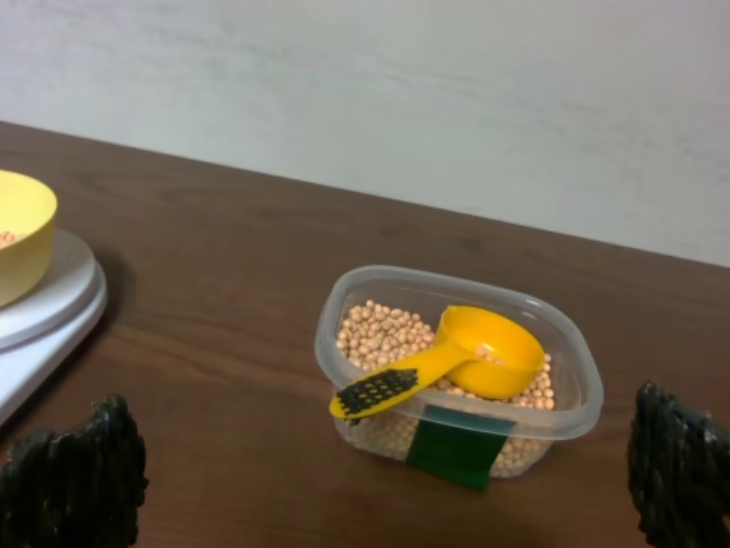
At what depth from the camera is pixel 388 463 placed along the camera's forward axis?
28.6cm

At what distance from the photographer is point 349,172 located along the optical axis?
1.997ft

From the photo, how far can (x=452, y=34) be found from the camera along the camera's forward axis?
1.717ft

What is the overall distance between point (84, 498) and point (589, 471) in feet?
0.992

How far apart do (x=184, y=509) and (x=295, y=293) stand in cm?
19.7

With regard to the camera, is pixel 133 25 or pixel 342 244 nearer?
pixel 342 244

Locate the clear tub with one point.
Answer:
(561, 366)

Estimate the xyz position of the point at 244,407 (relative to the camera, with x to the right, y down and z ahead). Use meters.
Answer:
(-0.074, 0.082, 0.305)

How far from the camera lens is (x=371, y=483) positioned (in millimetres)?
273

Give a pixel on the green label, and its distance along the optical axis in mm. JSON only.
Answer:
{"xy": [455, 454], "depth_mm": 267}

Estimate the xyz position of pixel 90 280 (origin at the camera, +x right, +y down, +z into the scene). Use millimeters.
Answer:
(-181, 4, 327)

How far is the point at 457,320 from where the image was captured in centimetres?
30.9

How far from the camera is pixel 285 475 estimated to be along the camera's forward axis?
10.61 inches

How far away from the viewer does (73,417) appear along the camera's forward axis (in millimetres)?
279

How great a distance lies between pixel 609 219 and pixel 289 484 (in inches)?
21.05

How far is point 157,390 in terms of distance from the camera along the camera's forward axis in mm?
305

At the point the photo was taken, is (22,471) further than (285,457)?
No

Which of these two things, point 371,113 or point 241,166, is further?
point 241,166

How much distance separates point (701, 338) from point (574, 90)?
29.6 centimetres
